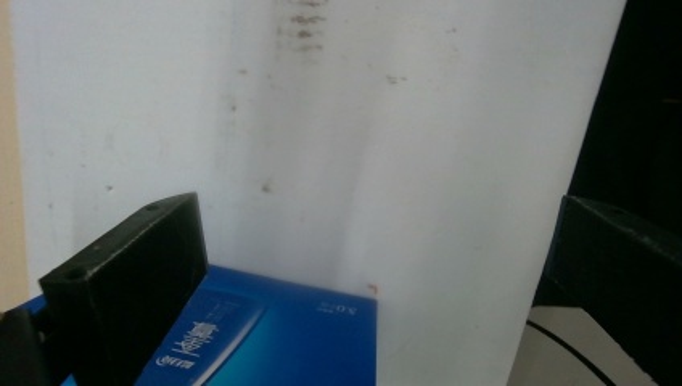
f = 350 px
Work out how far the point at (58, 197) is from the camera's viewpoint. 0.34 m
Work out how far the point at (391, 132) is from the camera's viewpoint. 0.30 m
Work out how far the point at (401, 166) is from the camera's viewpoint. 0.30 m
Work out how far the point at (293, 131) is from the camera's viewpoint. 0.30 m
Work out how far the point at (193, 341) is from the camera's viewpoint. 0.23 m
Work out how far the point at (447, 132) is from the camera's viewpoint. 0.29 m
